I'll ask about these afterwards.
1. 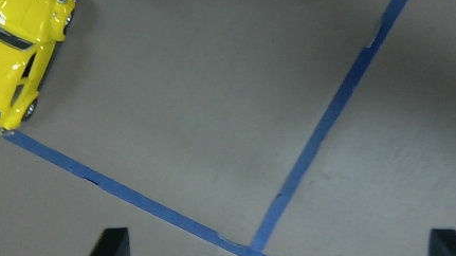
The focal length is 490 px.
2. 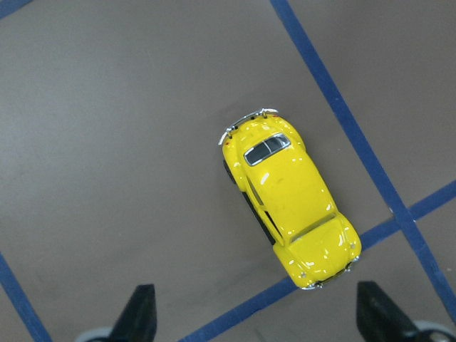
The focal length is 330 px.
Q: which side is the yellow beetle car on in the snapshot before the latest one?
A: left
